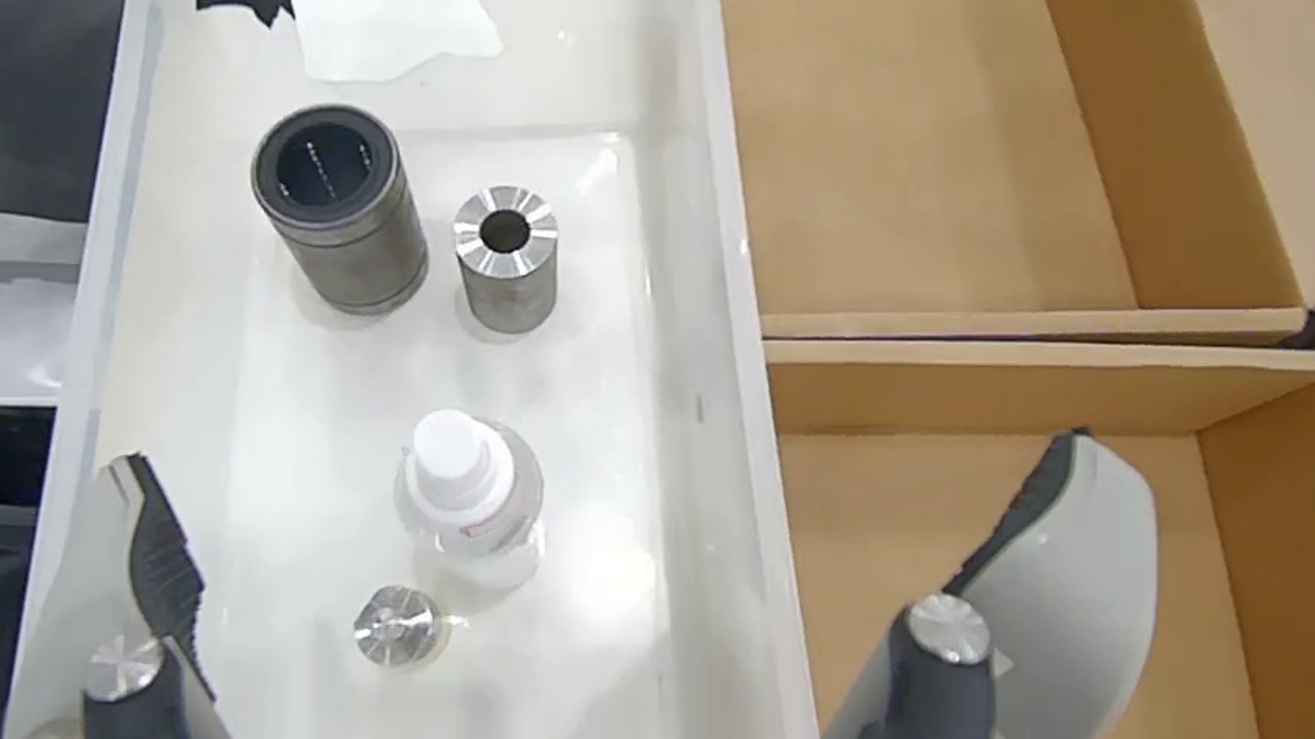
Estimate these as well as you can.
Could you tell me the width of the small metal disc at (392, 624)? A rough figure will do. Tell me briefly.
3 cm, roughly.
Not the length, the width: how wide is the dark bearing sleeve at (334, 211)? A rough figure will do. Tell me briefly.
Looks like 5 cm.
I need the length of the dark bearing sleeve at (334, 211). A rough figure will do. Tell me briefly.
Probably 8 cm.
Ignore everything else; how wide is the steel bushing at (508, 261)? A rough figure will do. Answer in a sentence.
It measures about 4 cm.
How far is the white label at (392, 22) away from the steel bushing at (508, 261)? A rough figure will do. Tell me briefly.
About 11 cm, straight-line.
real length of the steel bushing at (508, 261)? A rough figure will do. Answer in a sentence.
It measures roughly 6 cm.
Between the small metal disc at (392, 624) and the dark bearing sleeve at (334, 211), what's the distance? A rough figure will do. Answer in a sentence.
The distance is about 14 cm.
